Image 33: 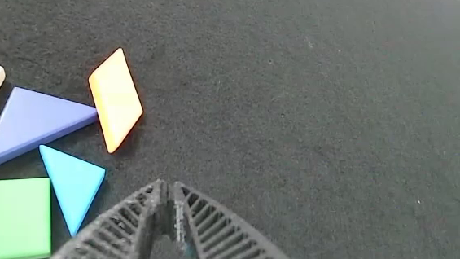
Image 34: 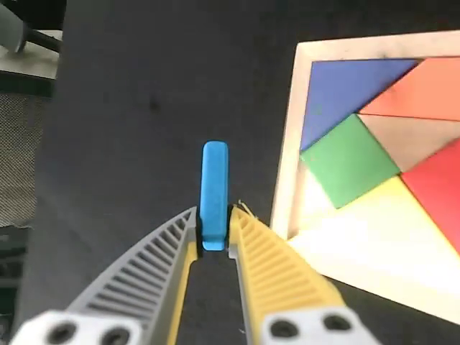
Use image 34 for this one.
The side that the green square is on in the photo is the right.
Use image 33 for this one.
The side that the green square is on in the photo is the left.
